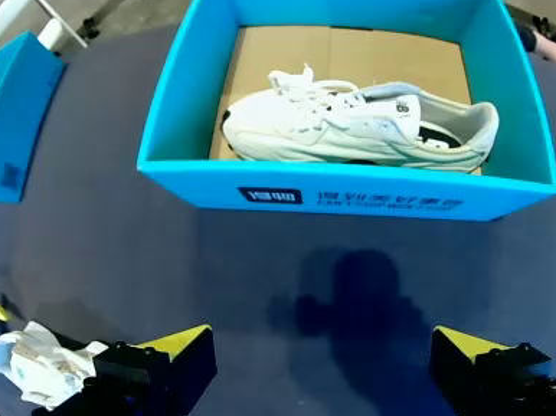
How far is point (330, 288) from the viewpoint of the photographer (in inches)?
12.86

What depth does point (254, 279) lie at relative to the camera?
0.340 m

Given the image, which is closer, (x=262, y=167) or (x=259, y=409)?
(x=262, y=167)

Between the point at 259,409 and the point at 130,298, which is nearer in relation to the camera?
the point at 259,409

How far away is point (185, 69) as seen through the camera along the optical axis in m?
0.284

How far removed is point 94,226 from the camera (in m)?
0.387

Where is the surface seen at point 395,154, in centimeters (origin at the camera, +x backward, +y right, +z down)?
(-26.3, 10.7, -5.0)

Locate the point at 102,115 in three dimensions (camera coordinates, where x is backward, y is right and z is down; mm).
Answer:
(-431, -297, -154)

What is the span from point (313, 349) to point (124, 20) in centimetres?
226.5

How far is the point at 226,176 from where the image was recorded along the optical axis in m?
0.237

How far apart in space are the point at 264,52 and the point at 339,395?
46.4 cm

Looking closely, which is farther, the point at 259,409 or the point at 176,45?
the point at 259,409

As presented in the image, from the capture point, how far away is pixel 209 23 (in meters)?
0.316

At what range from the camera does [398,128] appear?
0.774 feet

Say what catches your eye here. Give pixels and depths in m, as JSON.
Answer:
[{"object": "shoebox", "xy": [346, 196], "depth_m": 0.267}]

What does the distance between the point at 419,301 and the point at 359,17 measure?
40.1 cm

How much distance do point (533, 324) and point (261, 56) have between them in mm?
538

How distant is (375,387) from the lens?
293mm
